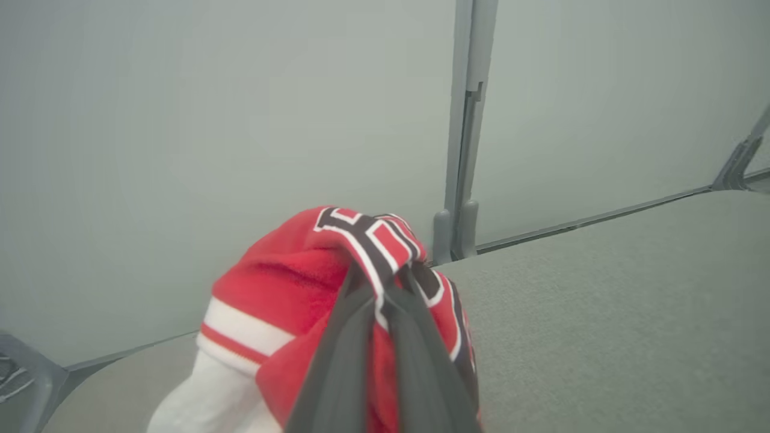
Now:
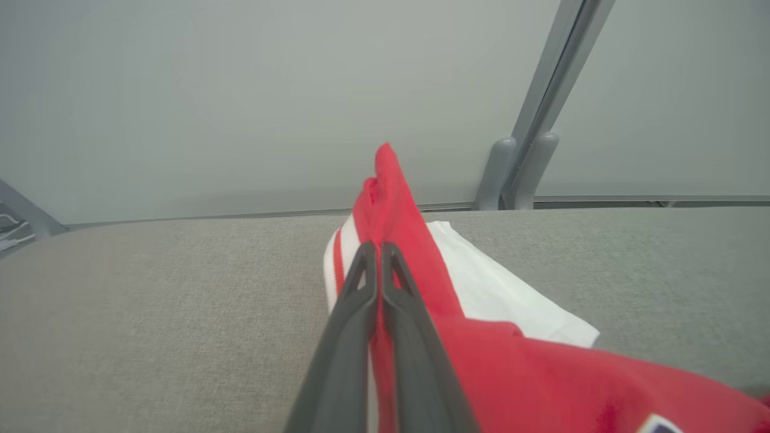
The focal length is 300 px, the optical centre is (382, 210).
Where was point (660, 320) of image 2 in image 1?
[550, 302]
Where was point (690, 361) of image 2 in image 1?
[571, 319]
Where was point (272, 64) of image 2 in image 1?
[262, 194]
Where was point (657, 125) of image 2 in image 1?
[540, 178]
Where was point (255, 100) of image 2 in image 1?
[250, 221]
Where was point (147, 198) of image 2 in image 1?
[146, 325]
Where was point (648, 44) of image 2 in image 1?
[512, 132]
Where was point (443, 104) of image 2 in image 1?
[391, 197]
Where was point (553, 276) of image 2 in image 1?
[486, 294]
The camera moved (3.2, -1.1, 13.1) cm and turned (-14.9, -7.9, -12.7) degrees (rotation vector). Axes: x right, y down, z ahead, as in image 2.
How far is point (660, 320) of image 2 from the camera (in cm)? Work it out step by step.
Same point in image 1: (550, 302)
Lens distortion: too large to triangulate
Depth ≈ 18.3 cm
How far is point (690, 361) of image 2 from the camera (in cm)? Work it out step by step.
Same point in image 1: (571, 319)
Lens distortion: too large to triangulate
Depth ≈ 16.5 cm
